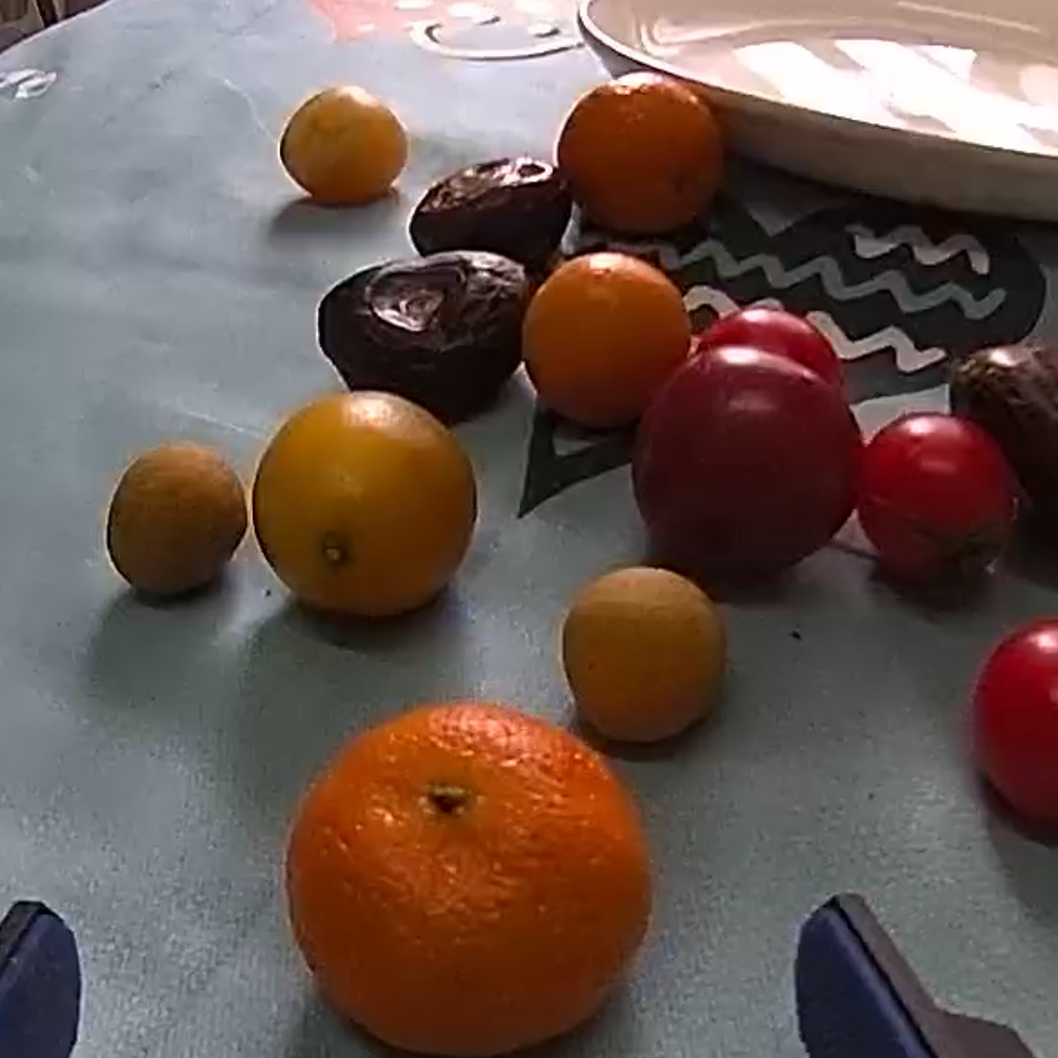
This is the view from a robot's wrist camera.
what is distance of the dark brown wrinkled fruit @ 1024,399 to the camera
17.5 cm
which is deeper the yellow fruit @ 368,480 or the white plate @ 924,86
the white plate
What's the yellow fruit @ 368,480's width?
3.7 cm
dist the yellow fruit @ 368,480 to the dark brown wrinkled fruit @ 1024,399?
11.5 cm
